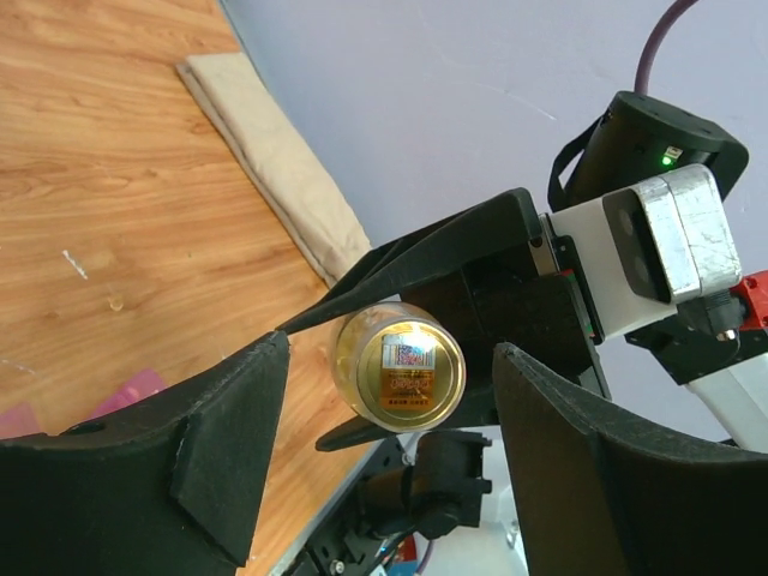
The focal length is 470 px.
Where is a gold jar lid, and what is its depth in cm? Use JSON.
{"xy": [412, 371], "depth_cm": 16.0}
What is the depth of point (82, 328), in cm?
34.5
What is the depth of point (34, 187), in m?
0.357
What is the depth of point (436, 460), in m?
0.443
